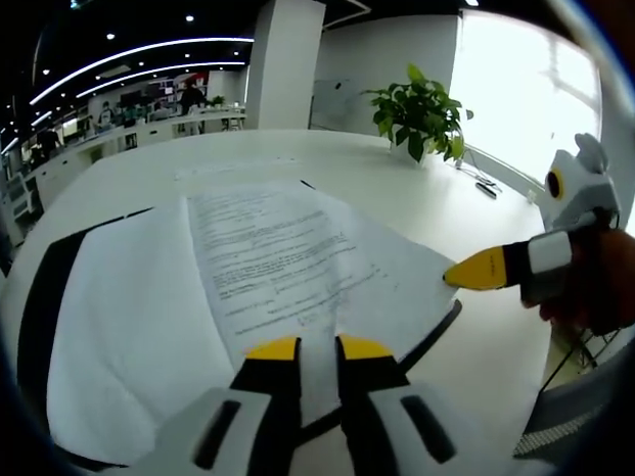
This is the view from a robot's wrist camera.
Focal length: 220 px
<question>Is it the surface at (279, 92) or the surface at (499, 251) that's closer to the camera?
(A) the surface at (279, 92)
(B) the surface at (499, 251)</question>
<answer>(B) the surface at (499, 251)</answer>
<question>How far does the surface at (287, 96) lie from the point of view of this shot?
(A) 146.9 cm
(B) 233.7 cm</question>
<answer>(B) 233.7 cm</answer>
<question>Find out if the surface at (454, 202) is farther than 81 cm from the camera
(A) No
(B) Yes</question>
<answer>(A) No</answer>
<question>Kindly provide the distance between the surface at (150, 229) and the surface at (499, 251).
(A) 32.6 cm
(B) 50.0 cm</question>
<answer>(A) 32.6 cm</answer>
